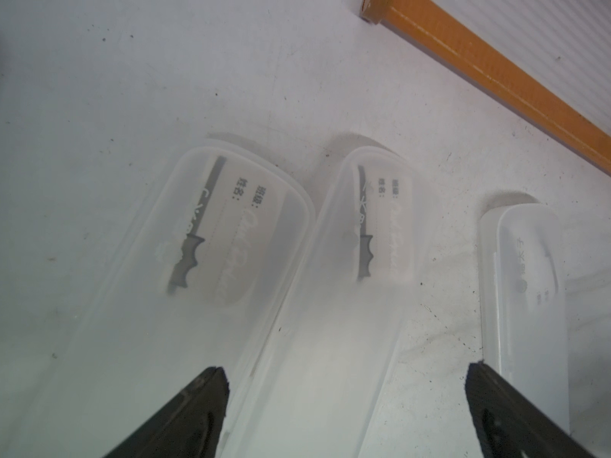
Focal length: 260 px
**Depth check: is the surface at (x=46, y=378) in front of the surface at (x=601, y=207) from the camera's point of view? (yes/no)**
yes

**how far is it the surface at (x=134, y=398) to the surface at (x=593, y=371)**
14.8 inches

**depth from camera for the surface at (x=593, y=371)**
8.6 inches

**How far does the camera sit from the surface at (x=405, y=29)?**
5.7 inches

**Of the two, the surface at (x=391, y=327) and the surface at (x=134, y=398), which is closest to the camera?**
the surface at (x=134, y=398)

